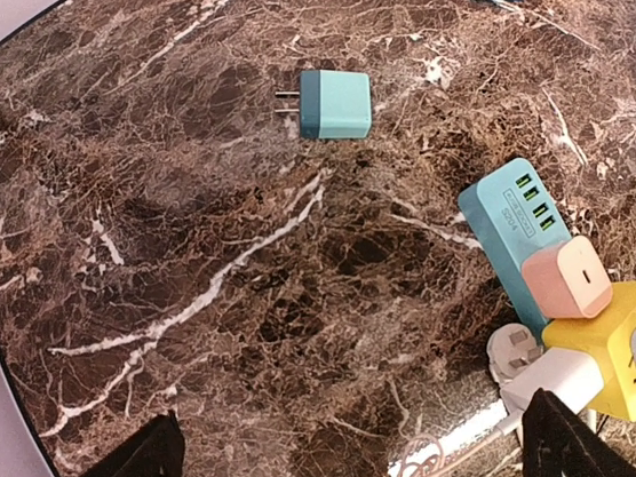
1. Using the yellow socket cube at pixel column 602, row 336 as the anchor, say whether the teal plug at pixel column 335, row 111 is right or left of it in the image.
Left.
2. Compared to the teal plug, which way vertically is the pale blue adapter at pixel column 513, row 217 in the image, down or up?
Down.
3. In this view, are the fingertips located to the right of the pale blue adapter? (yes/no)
No.
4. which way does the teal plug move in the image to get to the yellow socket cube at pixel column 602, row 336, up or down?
Down.
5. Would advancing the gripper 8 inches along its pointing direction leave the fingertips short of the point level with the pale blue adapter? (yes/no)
No.
